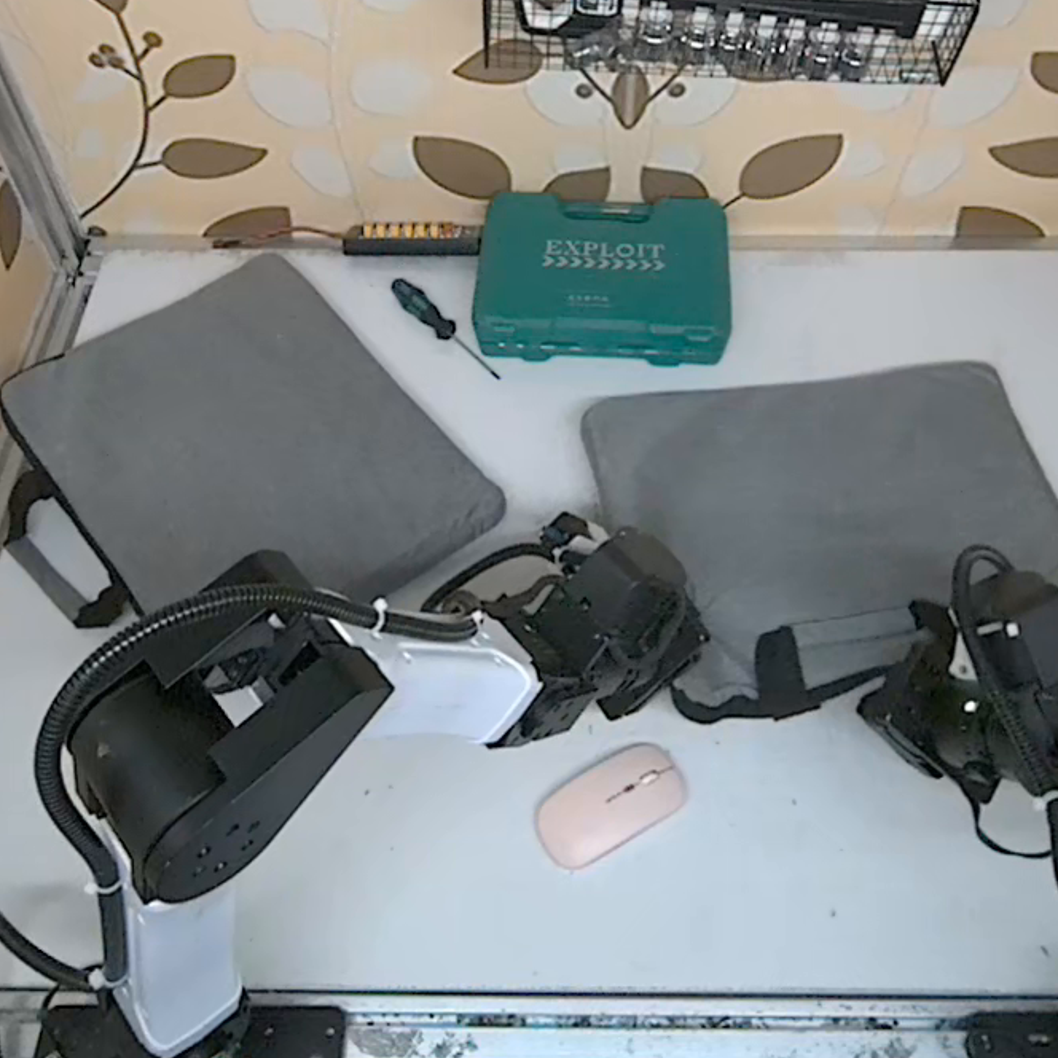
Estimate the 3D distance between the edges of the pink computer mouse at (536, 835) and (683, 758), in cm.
12.2
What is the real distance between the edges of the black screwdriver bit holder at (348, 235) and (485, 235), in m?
0.142
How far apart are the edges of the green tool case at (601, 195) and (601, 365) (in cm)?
20.9
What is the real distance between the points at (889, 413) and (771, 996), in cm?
49.9
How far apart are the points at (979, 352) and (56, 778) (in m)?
0.958
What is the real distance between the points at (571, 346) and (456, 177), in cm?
23.2
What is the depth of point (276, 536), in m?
0.972
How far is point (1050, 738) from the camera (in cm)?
66.1
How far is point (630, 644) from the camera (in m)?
0.762
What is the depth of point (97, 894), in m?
0.532
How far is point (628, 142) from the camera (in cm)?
117.4
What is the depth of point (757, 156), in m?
1.186
